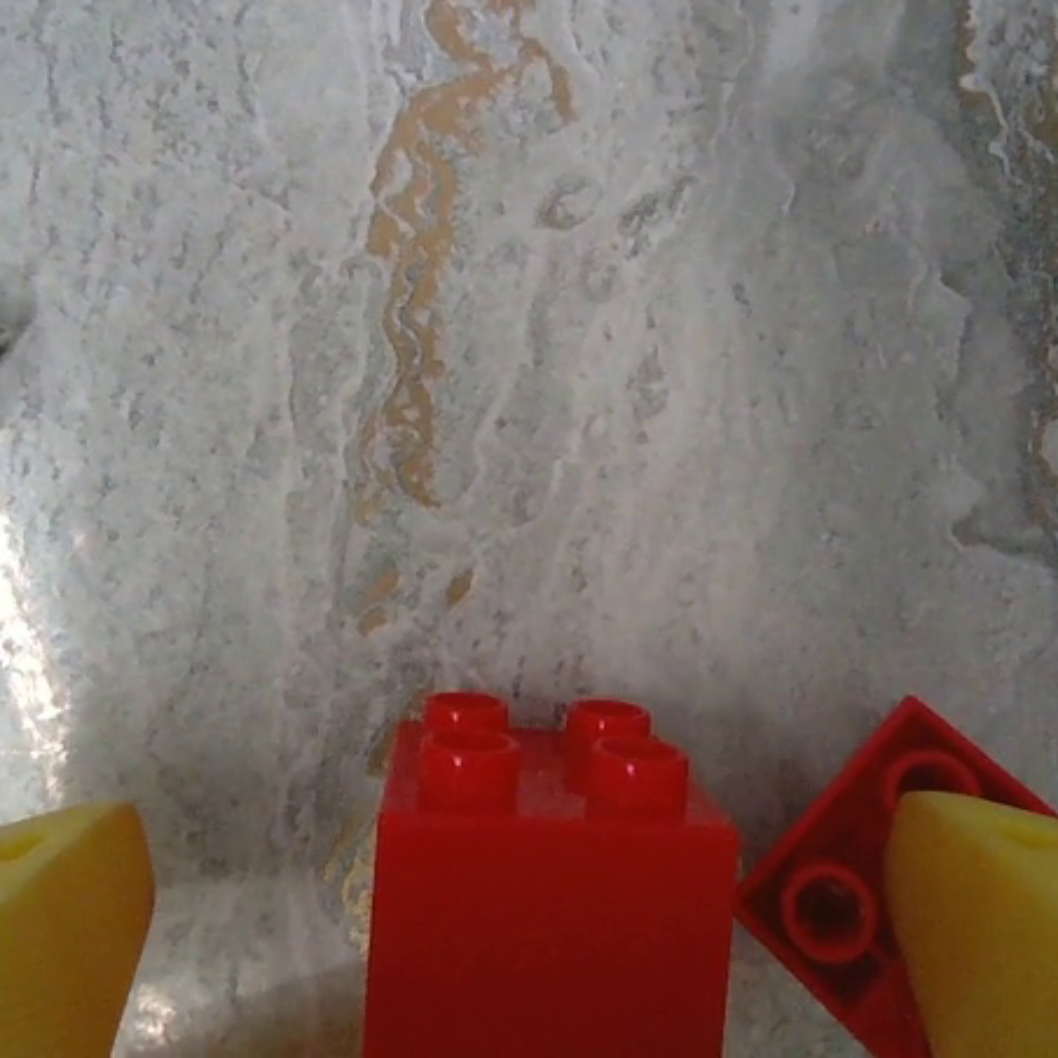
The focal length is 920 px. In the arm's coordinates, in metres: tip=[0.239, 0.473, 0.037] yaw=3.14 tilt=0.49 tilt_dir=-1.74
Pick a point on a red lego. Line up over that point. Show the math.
Red lego: pixel (558, 876)
Where the gripper would land: (521, 843)
Gap right in the image ≈ 0.002 m
Gap up in the image ≈ 0.002 m
Image right, in the arm's axes = (cos(yaw), sin(yaw)) = (cos(3.14), sin(3.14)) = (-1.000, 0.002)
Image up, in the arm's axes = (-sin(yaw), cos(yaw)) = (-0.002, -1.000)
Move = gap right × image right + gap up × image up = 0.002 × (-1.000, 0.002) + 0.002 × (-0.002, -1.000) = (-0.002, -0.002) m
New position = tip + move = (0.239, 0.473) + (-0.002, -0.002) = (0.237, 0.471) m
Length of the move = √((-0.002)² + (-0.002)²) = 0.003 m
Lined up before the move (within 0.02 m)? 0.003 < 0.02, so yes
